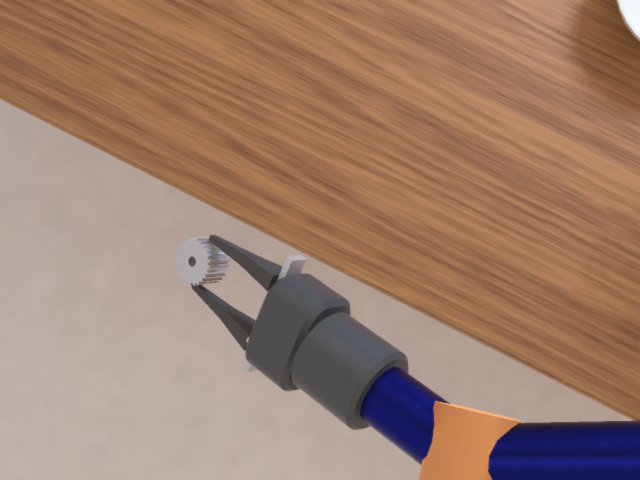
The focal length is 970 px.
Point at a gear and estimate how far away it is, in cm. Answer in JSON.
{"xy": [201, 262], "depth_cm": 69.5}
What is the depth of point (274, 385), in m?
1.568
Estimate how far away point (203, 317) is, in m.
1.579
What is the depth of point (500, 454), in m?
0.553
